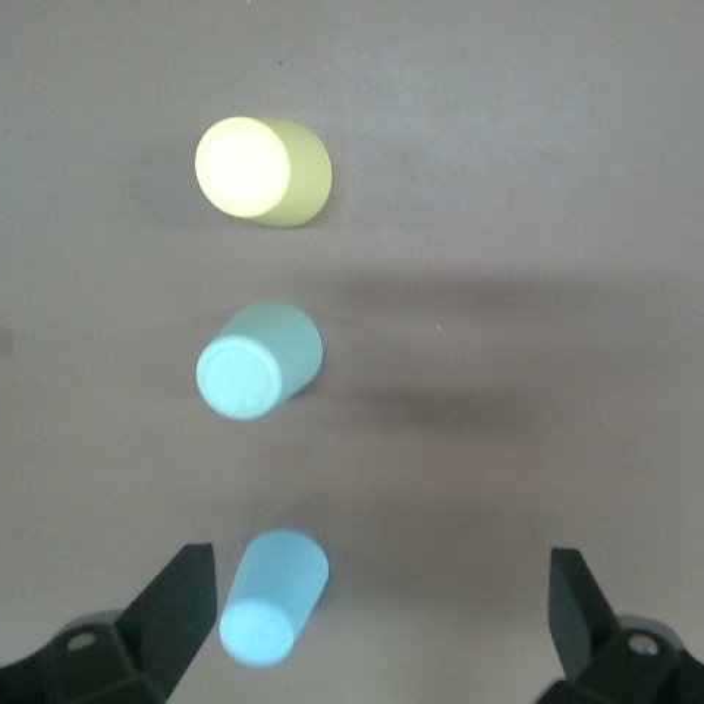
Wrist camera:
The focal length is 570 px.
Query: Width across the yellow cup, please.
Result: approximately 6 centimeters
